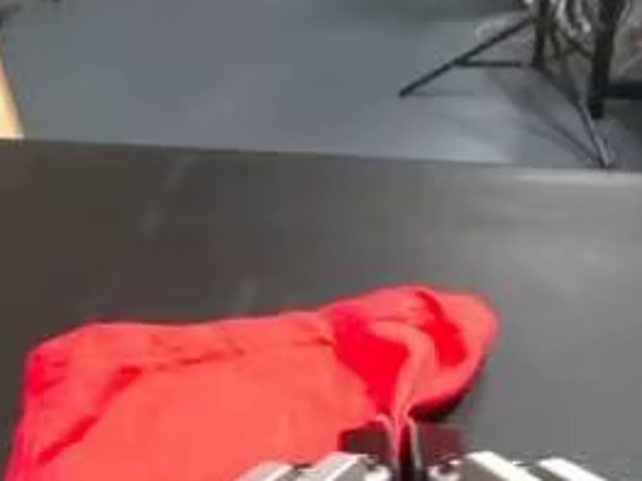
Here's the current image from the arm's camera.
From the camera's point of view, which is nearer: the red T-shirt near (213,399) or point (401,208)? The red T-shirt near (213,399) is the nearer one.
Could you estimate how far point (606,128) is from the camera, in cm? Somewhere near 200.3 centimetres.
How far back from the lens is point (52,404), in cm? It's about 22.6 centimetres away.
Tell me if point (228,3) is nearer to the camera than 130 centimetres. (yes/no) No.
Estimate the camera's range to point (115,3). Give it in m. Close to 3.022 metres.
